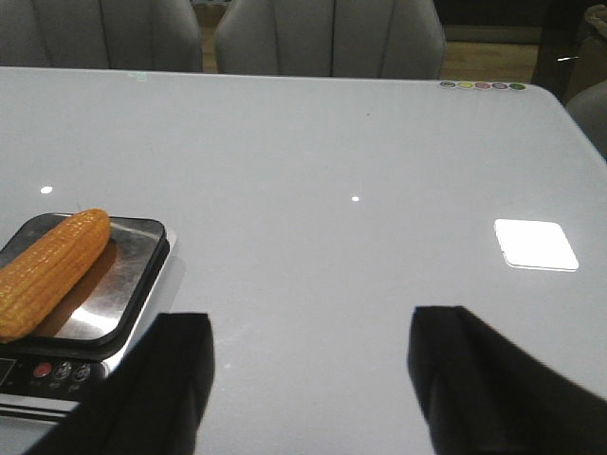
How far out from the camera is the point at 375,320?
1.316 feet

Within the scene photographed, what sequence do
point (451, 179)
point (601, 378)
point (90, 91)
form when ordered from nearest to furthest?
1. point (601, 378)
2. point (451, 179)
3. point (90, 91)

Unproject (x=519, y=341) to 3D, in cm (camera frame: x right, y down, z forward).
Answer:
(17.9, 10.2, 38.5)

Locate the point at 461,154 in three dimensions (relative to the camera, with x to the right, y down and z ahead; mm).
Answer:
(210, -82, 613)

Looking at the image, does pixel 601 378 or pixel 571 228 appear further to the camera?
pixel 571 228

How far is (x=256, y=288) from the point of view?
0.431 m

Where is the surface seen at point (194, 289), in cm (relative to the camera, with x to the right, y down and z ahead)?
(-9.7, 6.7, 42.9)

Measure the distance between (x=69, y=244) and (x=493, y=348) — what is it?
1.151 feet

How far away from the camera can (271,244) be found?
47.8 centimetres

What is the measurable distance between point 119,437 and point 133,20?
114.6 cm

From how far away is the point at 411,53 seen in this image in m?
0.959

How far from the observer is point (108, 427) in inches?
2.89

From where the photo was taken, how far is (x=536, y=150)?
61.8 cm

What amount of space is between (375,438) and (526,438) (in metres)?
0.275

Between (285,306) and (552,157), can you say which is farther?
(552,157)

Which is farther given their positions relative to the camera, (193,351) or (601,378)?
(601,378)

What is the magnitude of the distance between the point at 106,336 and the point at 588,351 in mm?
375

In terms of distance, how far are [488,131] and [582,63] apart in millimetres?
1058

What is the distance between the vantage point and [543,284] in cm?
43.3

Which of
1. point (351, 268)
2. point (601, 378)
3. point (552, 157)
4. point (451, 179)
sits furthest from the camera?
point (552, 157)

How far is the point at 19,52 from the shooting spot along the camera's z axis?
1.033 m

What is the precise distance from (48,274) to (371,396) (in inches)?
10.06

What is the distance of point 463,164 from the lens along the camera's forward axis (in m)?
0.592
